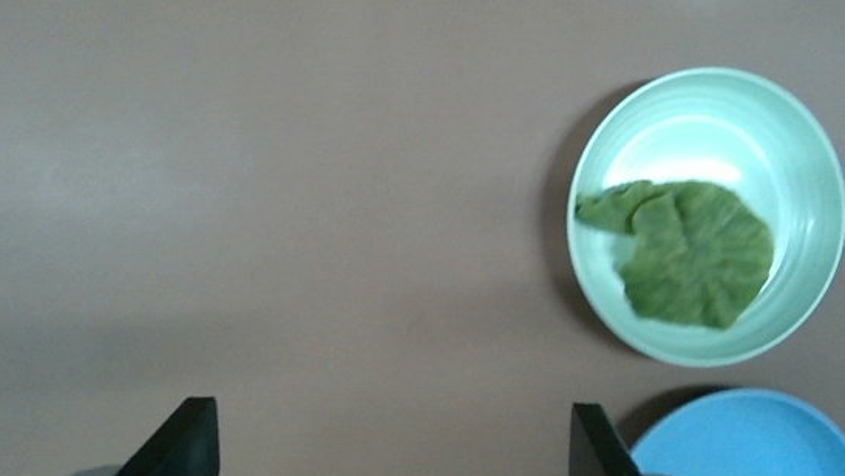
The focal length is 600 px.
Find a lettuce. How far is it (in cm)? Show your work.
Location: (692, 254)
Edges: (674, 181), (674, 323)
Span in the image = 323 - 181 = 142 px
Real span ≈ 9.8 cm
Depth = focal length × real span / span in the image = 600 × 9.8 / 142 = 41.4 cm
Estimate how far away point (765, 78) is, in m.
0.43
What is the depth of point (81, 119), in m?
0.38
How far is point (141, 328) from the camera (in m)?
0.38
